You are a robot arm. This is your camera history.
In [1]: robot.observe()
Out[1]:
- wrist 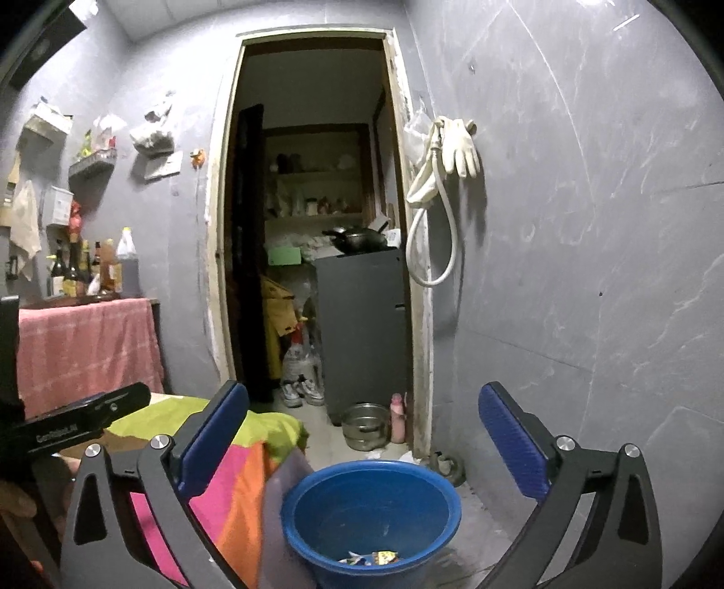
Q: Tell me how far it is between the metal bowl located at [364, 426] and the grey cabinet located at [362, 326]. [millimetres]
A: 452
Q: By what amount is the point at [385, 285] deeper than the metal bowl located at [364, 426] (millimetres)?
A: 207
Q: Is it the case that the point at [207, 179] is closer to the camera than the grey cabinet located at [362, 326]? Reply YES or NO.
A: YES
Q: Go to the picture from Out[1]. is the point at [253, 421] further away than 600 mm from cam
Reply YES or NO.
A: NO
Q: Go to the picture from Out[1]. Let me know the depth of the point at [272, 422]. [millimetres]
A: 422
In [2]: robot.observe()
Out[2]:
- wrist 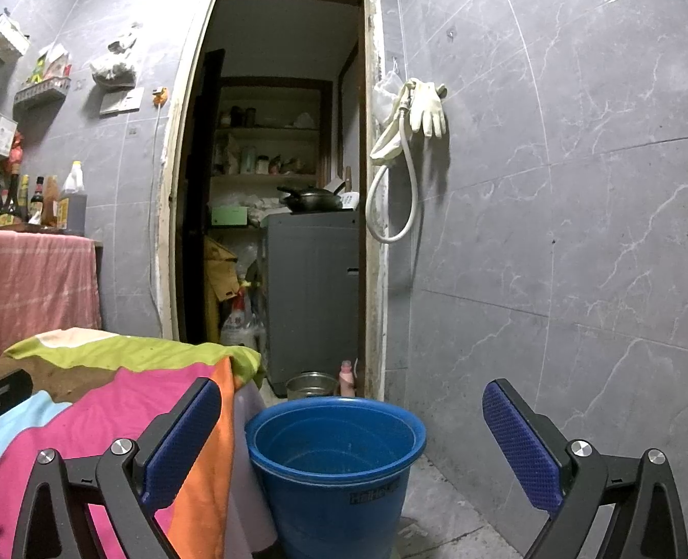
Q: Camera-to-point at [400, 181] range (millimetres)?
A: 1013
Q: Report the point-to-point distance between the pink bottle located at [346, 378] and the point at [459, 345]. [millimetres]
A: 571
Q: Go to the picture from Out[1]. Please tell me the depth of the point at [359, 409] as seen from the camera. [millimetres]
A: 1206
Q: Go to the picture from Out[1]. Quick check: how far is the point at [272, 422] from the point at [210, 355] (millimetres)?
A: 562
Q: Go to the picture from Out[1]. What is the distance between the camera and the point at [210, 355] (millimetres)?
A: 848
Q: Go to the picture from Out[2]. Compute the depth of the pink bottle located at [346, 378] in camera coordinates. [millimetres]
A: 1223
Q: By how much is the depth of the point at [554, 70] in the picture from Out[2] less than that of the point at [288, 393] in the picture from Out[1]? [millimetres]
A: 1209
